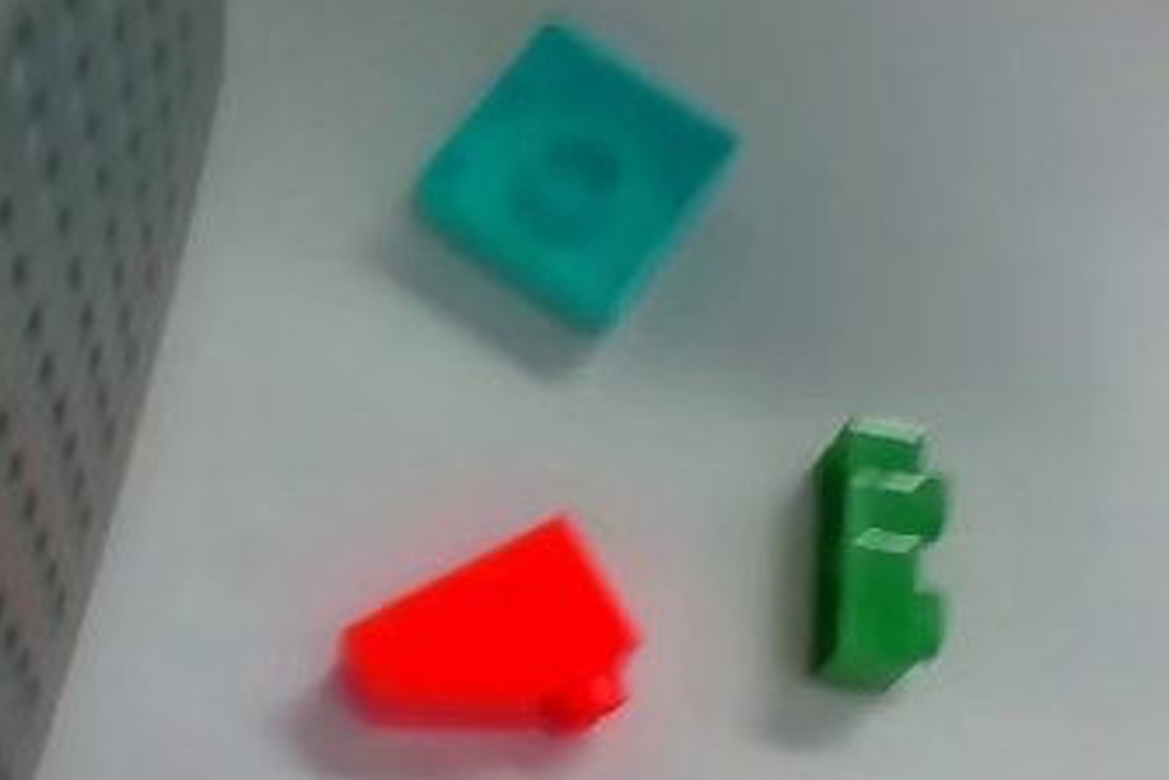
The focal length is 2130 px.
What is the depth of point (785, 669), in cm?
27.1
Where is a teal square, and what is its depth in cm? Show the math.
Location: (579, 183)
Edge pixels: (470, 109), (674, 245)
Size in the image = sqrt((674 - 470)^2 + (245 - 109)^2) = 245 px
Physical size: about 3.3 cm
Distance = focal length * physical size / size in the image = 2130 * 3.3 / 245 = 28.7 cm
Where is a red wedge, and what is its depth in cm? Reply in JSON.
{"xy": [491, 631], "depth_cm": 25.5}
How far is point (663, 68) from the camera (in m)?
0.30
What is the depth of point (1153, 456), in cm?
28.3
